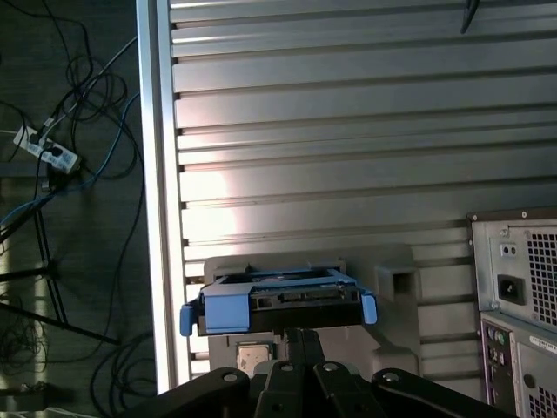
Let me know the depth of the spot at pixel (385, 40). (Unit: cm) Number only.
37.5
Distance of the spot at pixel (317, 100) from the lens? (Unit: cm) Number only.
37.2
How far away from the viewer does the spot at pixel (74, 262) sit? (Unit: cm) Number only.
119.3
